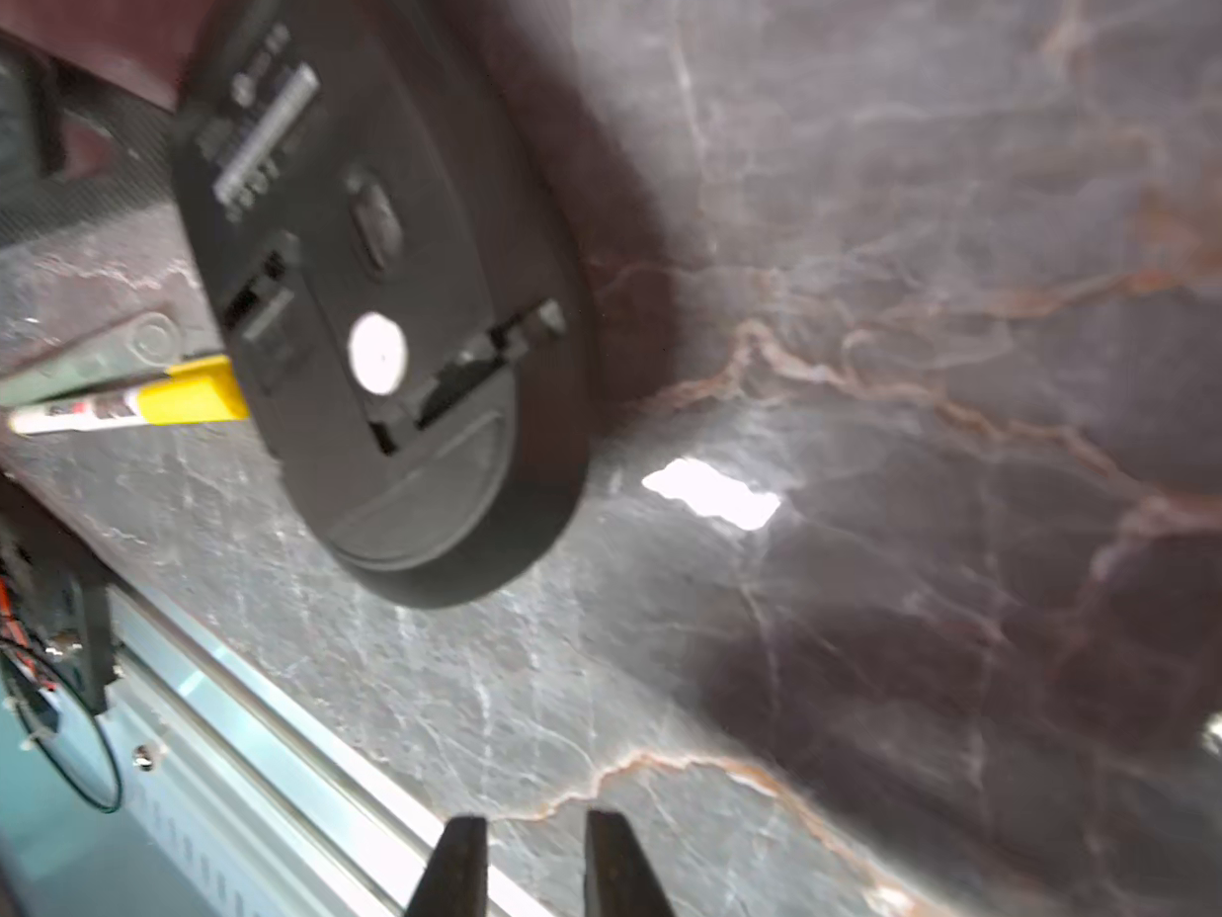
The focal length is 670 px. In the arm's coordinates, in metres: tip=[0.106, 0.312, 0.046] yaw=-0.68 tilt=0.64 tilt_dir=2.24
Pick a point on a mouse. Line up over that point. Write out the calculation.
Mouse: at (378, 232)
Where the gripper would land: (644, 715)
Error right in the picture ≈ -0.029 m
Error up in the picture ≈ 0.078 m
Picture right, in the arm's axes = (cos(yaw), sin(yaw)) = (cos(-0.68), sin(-0.68)) = (0.778, -0.629)
Picture up, in the arm's axes = (-sin(yaw), cos(yaw)) = (0.629, 0.778)
Move = error right · picture right + error up · picture up = -0.029 · (0.778, -0.629) + 0.078 · (0.629, 0.778) = (0.026, 0.079) m
Target = tip + move = (0.106, 0.312) + (0.026, 0.079) = (0.132, 0.391) m
Length of the move = √(0.026² + 0.079²) = 0.083 m
Already lined up (within 0.02 m)? 0.083 ≥ 0.02, so no
